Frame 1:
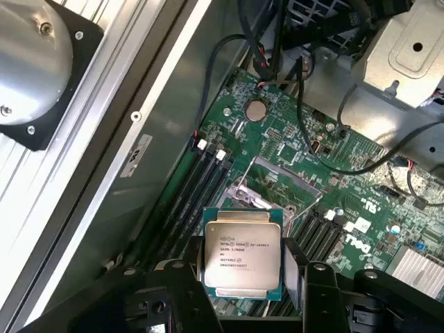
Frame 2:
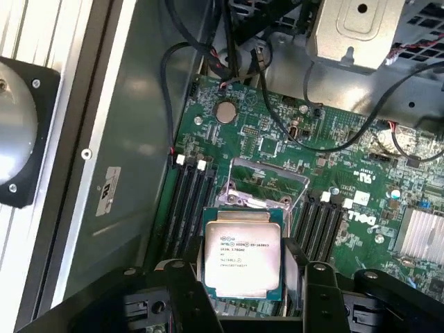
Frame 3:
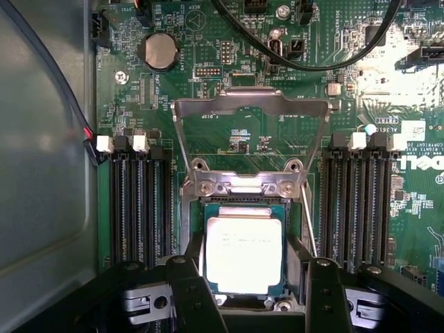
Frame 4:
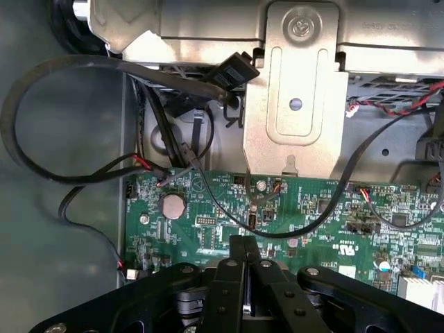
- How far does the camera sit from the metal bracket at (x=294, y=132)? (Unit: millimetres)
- 135 millimetres
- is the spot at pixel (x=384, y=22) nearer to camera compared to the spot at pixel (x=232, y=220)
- yes
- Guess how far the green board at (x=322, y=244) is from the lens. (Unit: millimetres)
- 222 millimetres
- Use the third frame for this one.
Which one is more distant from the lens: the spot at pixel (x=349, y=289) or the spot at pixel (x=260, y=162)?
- the spot at pixel (x=260, y=162)
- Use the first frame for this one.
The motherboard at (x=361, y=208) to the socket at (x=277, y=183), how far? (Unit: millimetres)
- 85 millimetres
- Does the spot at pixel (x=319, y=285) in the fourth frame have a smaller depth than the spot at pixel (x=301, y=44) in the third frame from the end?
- yes
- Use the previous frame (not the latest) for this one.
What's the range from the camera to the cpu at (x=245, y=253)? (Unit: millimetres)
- 142 millimetres
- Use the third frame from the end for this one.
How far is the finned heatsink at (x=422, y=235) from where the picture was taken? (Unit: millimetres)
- 243 millimetres
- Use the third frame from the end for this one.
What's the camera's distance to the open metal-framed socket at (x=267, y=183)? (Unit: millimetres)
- 265 millimetres
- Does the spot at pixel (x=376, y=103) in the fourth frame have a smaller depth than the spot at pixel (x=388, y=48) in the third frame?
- no
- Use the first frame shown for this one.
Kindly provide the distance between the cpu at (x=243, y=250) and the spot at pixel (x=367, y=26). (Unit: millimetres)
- 176 millimetres
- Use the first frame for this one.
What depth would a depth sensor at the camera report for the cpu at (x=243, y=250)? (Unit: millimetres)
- 137 millimetres
